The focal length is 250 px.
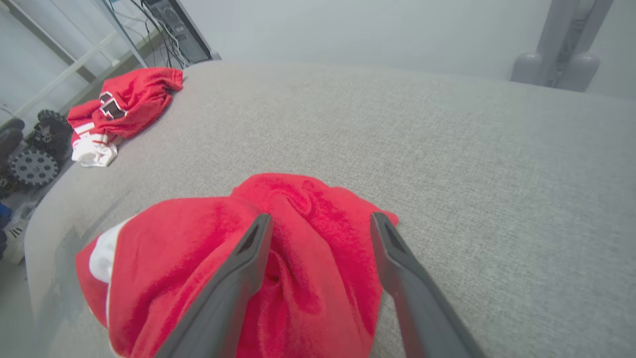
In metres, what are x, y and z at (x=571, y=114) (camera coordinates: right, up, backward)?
(0.190, 0.065, -0.173)

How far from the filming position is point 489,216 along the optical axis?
0.146 meters

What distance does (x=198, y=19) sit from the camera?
0.795 meters

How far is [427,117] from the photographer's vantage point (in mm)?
210

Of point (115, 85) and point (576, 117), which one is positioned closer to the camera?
point (576, 117)

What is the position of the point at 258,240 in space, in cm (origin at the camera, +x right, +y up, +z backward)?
(-2.1, -1.4, -8.9)

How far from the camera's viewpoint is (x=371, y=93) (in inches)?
10.05

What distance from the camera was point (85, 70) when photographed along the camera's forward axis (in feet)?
6.199

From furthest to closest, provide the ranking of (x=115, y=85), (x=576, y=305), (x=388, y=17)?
(x=388, y=17) → (x=115, y=85) → (x=576, y=305)

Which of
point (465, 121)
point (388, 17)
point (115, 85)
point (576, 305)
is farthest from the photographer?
point (388, 17)

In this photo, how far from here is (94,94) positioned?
1.913m

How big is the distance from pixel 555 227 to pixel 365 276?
110 mm

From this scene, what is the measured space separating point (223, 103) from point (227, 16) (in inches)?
22.46

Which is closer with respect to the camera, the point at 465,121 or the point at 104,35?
the point at 465,121

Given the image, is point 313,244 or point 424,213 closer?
point 313,244

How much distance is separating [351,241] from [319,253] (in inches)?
0.98

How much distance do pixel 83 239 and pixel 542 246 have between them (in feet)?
1.428

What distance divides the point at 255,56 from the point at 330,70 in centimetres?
61.2

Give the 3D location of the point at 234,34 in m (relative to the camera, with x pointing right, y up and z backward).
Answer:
(-0.262, 0.526, -0.761)

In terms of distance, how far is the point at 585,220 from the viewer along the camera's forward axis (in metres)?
0.129

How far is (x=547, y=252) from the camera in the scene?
127mm

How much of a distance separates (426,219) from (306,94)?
8.36 inches

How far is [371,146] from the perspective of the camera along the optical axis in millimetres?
207
